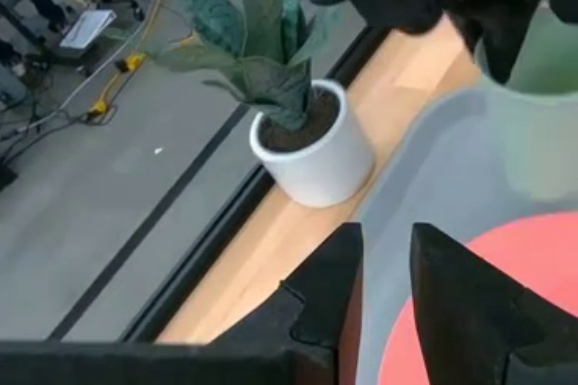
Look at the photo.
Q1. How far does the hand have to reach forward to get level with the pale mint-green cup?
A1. 156 mm.

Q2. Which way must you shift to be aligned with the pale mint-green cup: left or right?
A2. Right.

